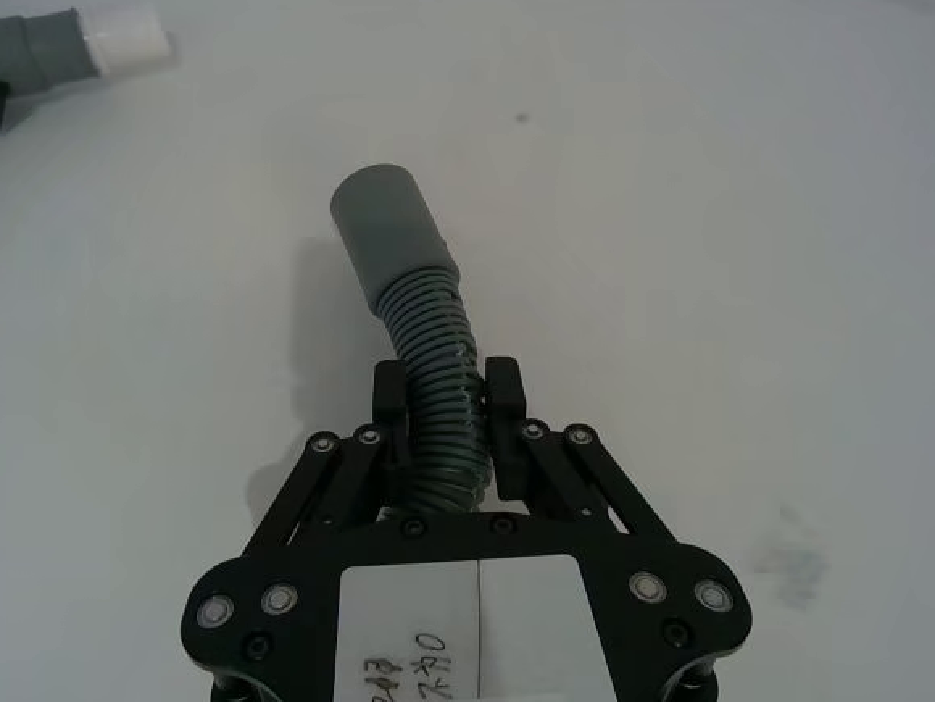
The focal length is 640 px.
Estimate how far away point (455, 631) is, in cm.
9.7
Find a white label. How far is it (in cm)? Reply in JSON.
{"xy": [476, 638], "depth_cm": 9.6}
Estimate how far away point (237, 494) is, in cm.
16.7
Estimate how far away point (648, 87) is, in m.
0.22
